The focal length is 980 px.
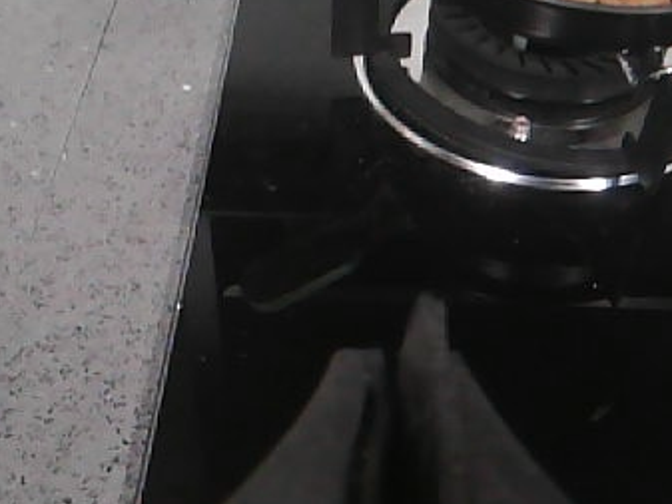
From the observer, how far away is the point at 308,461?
9.3 centimetres

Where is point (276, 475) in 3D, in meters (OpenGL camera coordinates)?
(-0.005, -0.020, -0.090)

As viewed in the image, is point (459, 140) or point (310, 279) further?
point (459, 140)

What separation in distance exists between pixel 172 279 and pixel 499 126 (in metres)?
0.148

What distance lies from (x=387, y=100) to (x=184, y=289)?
125 millimetres

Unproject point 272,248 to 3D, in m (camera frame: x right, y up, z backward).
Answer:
(-0.024, 0.002, -0.375)

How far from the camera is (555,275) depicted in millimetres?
367

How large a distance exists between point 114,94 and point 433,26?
144 millimetres

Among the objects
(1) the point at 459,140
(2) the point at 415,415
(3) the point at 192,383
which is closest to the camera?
(2) the point at 415,415

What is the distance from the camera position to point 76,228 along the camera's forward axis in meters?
0.385

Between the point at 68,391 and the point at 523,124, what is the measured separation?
0.206m

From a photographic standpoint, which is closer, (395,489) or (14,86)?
(395,489)

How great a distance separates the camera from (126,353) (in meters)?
0.344

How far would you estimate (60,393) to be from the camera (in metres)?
0.334

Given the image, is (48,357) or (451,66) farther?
(451,66)

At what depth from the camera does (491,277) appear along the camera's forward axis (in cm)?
36.6

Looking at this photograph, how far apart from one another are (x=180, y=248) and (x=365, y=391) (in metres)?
0.276

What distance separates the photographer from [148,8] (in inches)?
19.14

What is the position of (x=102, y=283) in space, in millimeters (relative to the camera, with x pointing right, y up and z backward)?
(-85, -11, -366)

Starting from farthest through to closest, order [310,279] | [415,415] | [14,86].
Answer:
[14,86]
[310,279]
[415,415]

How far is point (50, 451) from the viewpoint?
0.320m

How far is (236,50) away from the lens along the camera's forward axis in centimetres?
45.9
